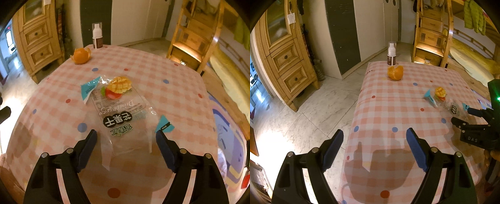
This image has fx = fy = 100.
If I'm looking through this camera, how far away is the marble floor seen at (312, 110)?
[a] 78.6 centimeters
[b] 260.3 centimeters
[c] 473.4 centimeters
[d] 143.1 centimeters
a
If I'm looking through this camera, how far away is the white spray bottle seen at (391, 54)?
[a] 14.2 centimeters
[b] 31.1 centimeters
b
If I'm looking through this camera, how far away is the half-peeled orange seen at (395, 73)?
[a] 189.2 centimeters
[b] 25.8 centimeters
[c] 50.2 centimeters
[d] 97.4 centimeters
b
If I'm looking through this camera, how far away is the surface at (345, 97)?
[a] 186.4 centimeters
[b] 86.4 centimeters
b
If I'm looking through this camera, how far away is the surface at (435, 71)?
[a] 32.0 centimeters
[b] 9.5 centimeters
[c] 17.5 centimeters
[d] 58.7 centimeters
a
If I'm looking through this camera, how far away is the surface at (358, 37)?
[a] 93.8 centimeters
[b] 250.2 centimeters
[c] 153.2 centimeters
a
